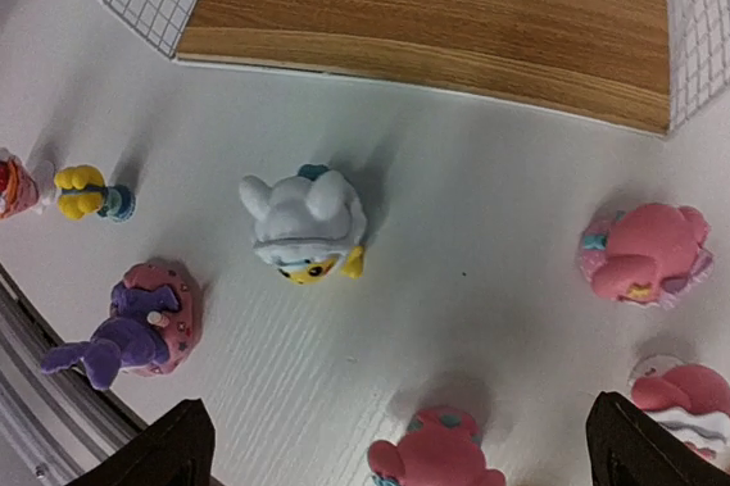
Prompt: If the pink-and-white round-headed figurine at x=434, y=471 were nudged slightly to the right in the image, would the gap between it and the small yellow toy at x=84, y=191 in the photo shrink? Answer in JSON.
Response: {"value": "no"}

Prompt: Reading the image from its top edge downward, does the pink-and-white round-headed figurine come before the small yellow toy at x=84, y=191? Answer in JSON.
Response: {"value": "no"}

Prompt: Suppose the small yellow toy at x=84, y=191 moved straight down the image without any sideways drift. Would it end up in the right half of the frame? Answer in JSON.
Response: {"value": "no"}

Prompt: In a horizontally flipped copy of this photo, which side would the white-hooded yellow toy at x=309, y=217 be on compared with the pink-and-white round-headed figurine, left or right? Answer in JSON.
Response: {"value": "right"}

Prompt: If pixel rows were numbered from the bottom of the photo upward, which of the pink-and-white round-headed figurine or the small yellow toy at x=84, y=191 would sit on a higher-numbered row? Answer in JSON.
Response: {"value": "the small yellow toy"}

